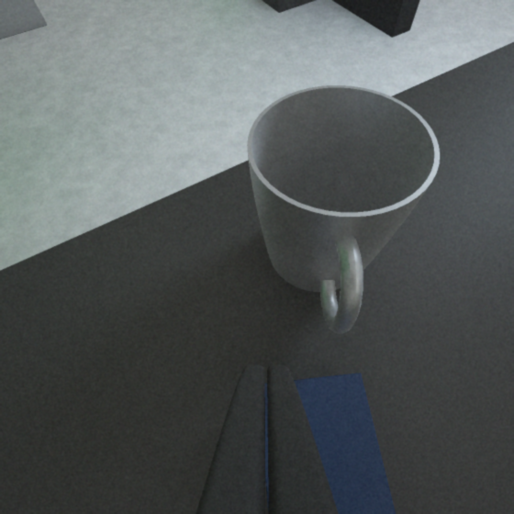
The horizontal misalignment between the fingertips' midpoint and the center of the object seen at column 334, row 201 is 12 cm.
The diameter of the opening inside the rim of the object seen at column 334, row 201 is 9 cm.
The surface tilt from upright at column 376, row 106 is 2°.
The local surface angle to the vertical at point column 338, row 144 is 4°.
